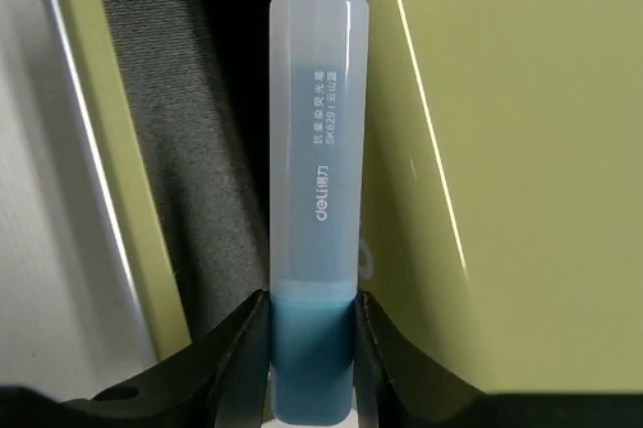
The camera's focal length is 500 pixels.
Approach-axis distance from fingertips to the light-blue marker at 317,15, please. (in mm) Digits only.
37

